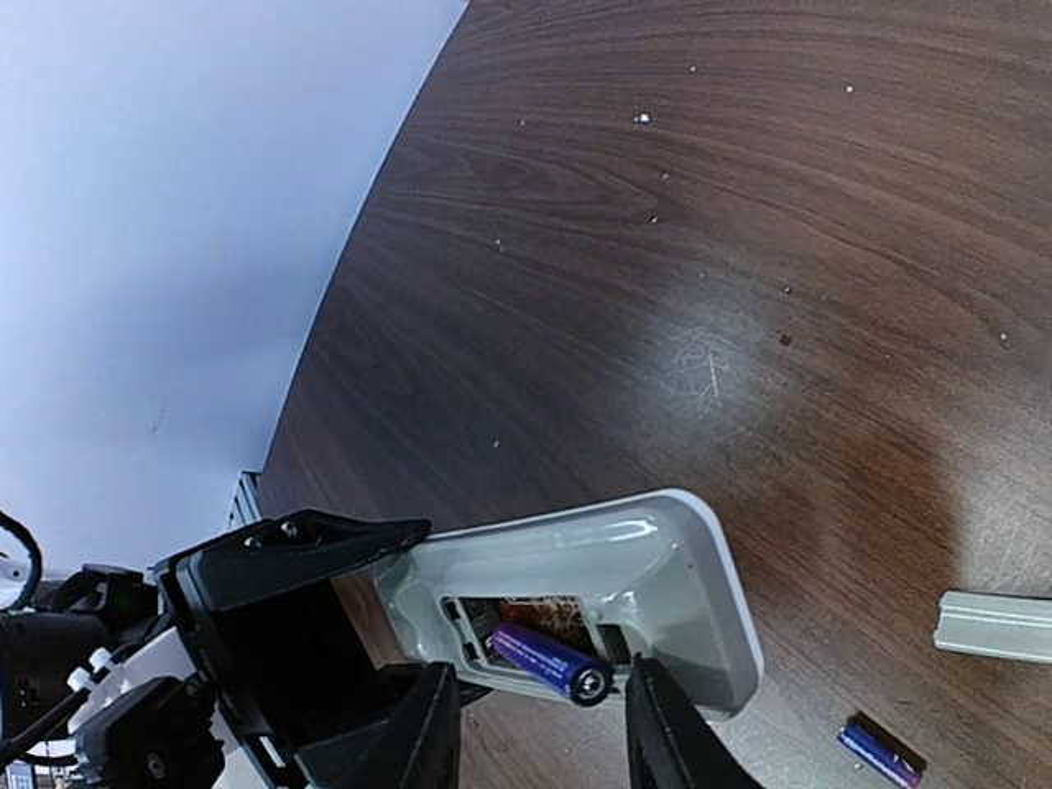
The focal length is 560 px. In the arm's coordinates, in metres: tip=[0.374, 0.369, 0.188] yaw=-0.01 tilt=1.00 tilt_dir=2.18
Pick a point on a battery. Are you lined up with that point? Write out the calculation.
Battery: at (582, 678)
Going straight down, the gripper lands at: (585, 680)
Gap right in the image ≈ -0.001 m
Gap up in the image ≈ 0.001 m
Image right, in the arm's axes = (cos(yaw), sin(yaw)) = (cos(-0.01), sin(-0.01)) = (1.000, -0.010)
Image up, in the arm's axes = (-sin(yaw), cos(yaw)) = (0.010, 1.000)
Move = gap right * image right + gap up * image up = -0.001 * (1.000, -0.010) + 0.001 * (0.010, 1.000) = (-0.001, 0.001) m
Target = tip + move = (0.374, 0.369) + (-0.001, 0.001) = (0.373, 0.370) m
Length of the move = sqrt((-0.001)^2 + 0.001^2) = 0.001 m
Lined up (within 0.02 m)? 0.001 < 0.02, so yes
